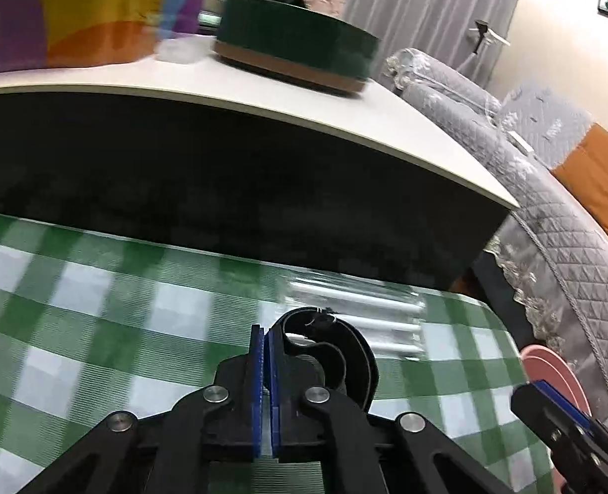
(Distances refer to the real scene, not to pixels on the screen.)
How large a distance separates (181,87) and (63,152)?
3.13 inches

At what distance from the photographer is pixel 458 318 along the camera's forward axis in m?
0.228

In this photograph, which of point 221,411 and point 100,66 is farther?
point 100,66

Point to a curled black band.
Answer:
(346, 355)

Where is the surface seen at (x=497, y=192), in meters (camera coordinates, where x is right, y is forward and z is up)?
(0.147, 0.196, 0.042)

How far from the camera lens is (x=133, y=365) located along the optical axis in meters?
0.122

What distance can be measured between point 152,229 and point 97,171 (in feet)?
0.168

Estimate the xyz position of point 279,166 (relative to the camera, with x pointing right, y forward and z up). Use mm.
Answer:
(-12, 159, 43)

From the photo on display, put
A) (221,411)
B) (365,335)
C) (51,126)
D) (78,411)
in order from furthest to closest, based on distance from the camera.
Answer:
1. (365,335)
2. (51,126)
3. (78,411)
4. (221,411)

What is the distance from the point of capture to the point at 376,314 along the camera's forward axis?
19.6cm

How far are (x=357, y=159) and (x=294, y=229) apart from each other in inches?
2.26

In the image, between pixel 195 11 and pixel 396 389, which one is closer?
pixel 396 389

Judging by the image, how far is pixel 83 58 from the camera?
126 millimetres

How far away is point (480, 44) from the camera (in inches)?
57.98

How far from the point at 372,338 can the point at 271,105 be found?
0.483 ft

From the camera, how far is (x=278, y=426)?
68 millimetres

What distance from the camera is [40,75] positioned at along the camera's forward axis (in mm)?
110

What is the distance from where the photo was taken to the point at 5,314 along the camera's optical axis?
0.103m
